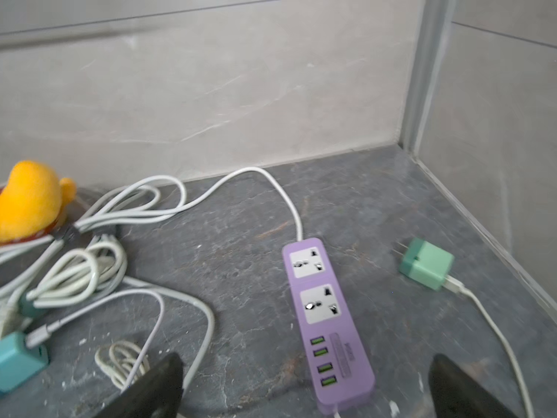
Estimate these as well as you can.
Someone wants to drag the plug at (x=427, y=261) to the purple power strip. Do they drag it right or left in the picture? left
Down or up in the picture: which way must the purple power strip go to end up at the plug? up
